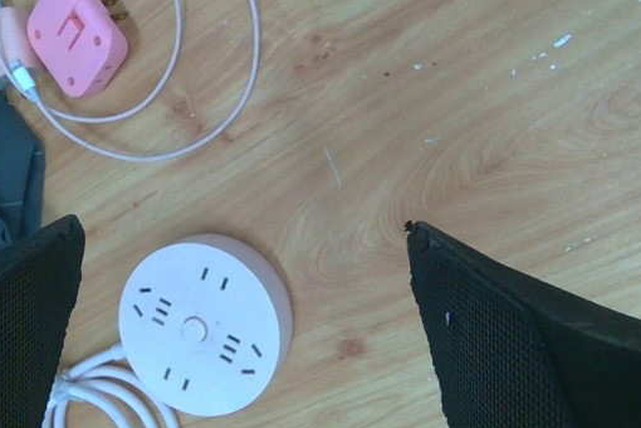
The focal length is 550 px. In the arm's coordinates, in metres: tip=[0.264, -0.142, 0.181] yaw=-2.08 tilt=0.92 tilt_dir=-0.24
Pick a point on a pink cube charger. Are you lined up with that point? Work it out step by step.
Pink cube charger: pixel (78, 42)
Where the gripper would land if lowered vertically: (345, 189)
Offset right in the picture ≈ -0.160 m
Offset up in the picture ≈ 0.086 m
Picture right, in the arm's axes = (cos(yaw), sin(yaw)) = (cos(-2.08), sin(-2.08)) = (-0.487, -0.873)
Picture up, in the arm's axes = (-sin(yaw), cos(yaw)) = (0.873, -0.487)
Move = offset right × picture right + offset up × picture up = -0.160 × (-0.487, -0.873) + 0.086 × (0.873, -0.487) = (0.153, 0.098) m
New position = tip + move = (0.264, -0.142) + (0.153, 0.098) = (0.417, -0.044) m
Length of the move = √(0.153² + 0.098²) = 0.182 m
Lined up (within 0.02 m)? 0.182 ≥ 0.02, so no
